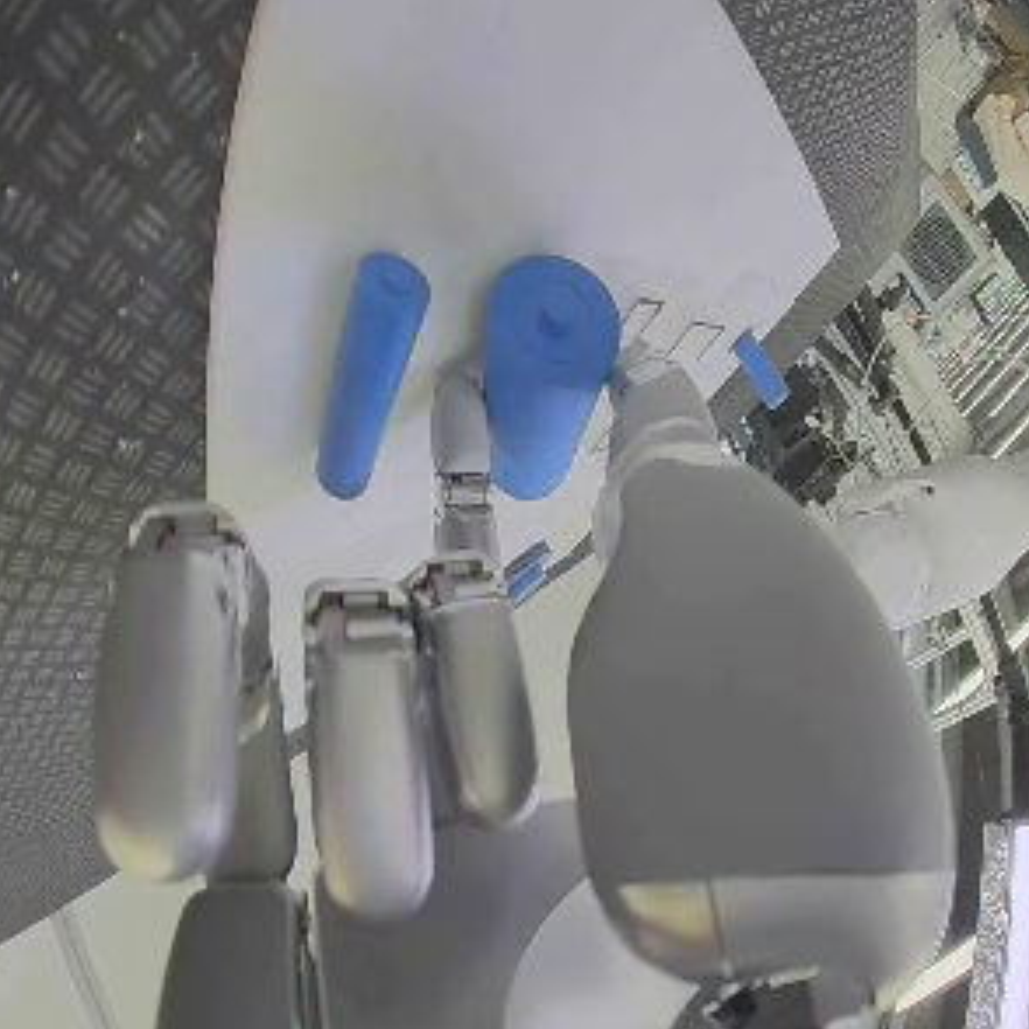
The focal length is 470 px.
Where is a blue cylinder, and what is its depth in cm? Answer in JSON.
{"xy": [386, 299], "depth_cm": 7.7}
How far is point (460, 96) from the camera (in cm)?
6.9
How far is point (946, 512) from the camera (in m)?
0.329
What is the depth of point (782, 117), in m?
0.130
